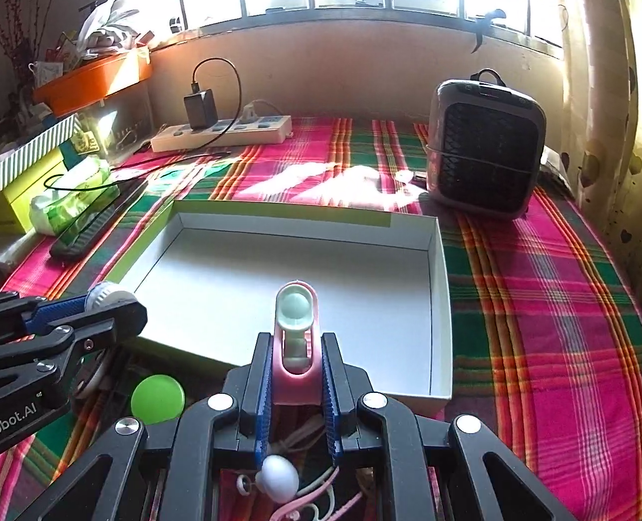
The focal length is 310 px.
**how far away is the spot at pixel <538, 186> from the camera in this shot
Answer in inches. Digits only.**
14.0

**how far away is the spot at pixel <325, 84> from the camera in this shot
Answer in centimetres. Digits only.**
52.3

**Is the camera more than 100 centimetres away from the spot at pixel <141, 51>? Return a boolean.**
false

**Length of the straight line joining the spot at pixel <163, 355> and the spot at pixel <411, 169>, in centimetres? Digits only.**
35.0

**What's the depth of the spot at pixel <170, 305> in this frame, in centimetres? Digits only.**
21.9

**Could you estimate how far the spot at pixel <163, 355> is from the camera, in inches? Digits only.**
6.5

